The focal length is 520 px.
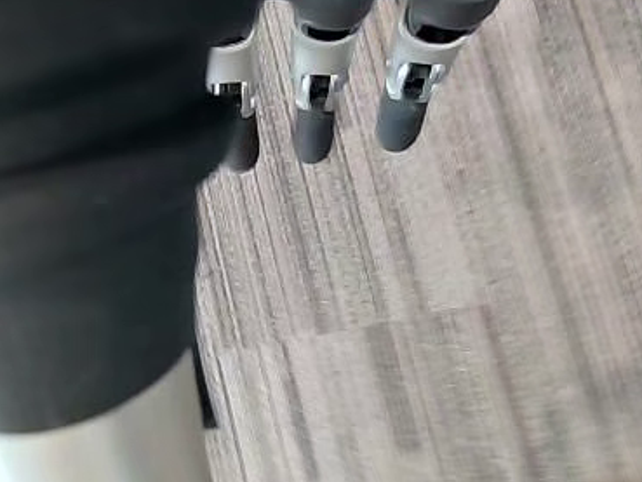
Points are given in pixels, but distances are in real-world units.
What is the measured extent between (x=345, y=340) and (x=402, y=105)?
1.753 feet

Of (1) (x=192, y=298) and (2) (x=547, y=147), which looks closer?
(1) (x=192, y=298)

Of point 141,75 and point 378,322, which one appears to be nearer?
point 141,75

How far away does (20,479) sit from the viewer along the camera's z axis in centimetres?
6.5

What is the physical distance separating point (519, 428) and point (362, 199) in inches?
11.90

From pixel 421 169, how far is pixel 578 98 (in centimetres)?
17.5

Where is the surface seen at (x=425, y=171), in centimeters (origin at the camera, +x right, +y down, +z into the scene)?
(12.1, -8.2, 62.2)

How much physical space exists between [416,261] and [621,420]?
25.2 centimetres

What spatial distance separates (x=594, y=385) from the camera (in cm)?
57.9

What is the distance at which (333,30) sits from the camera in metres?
0.135

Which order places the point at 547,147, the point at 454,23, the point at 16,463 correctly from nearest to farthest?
1. the point at 16,463
2. the point at 454,23
3. the point at 547,147

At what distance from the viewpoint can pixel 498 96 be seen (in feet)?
1.942

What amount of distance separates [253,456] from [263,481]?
1.30 inches

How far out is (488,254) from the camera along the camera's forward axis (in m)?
0.604

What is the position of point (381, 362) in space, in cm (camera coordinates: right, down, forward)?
(7.2, 14.5, 65.5)

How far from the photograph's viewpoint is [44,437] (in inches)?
2.44

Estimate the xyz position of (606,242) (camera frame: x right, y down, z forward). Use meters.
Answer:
(0.290, 0.000, 0.567)

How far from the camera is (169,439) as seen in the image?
0.069 meters

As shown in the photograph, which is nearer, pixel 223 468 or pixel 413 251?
pixel 413 251

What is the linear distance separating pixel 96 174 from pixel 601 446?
64.9 centimetres

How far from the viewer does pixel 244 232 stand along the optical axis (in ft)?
2.349

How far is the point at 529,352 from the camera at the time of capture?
59.7 centimetres

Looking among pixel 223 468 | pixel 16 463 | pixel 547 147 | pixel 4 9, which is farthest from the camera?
pixel 223 468
